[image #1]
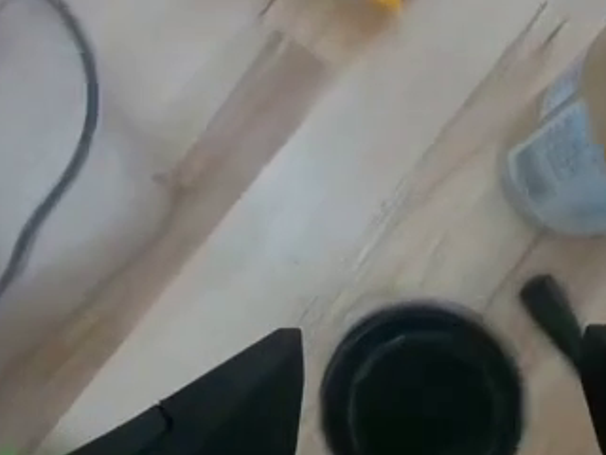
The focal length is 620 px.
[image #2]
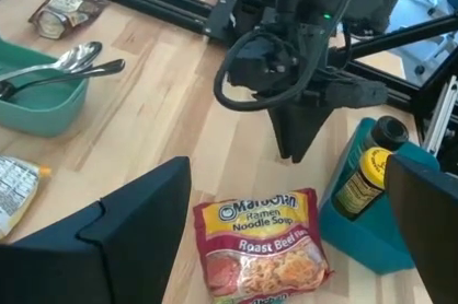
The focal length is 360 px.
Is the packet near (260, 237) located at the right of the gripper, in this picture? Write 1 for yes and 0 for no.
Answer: 0
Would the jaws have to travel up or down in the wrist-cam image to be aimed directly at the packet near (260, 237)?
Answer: down
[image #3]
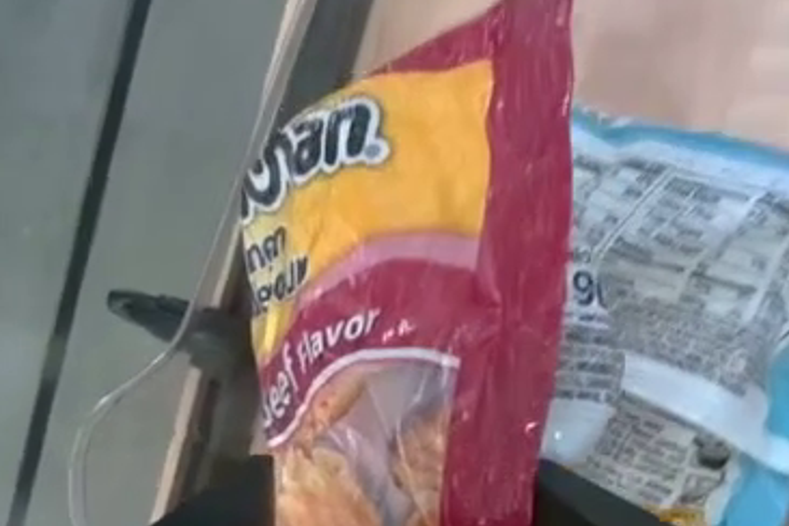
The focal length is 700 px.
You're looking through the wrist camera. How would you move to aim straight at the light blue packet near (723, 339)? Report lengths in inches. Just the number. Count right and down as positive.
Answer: (+2.9, -0.3)
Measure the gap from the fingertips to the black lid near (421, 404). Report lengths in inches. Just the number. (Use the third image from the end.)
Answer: 0.9
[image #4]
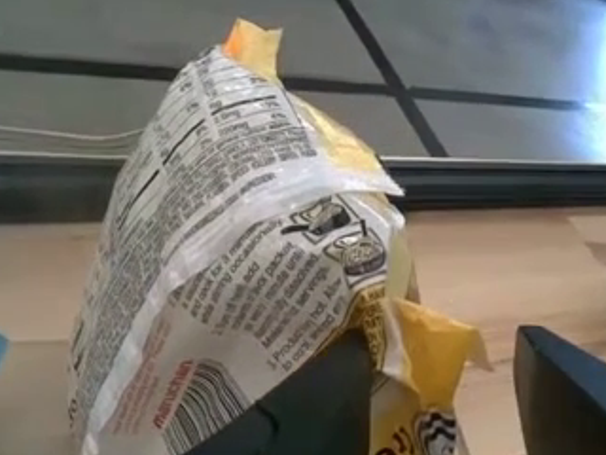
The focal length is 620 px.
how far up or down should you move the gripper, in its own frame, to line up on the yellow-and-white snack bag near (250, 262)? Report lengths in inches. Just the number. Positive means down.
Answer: -0.8
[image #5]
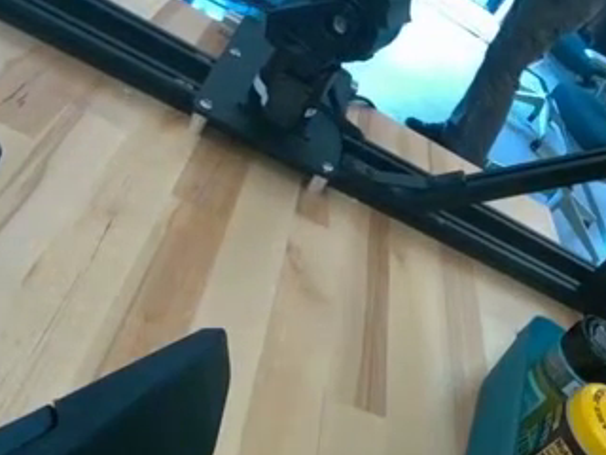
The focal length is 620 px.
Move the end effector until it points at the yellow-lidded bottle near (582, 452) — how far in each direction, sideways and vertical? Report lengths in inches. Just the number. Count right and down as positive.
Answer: (+3.2, +5.7)
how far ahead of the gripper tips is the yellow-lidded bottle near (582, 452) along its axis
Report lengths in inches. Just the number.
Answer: 6.1
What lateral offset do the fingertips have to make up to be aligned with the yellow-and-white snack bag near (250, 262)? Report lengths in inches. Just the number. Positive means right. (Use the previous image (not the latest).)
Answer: -1.3
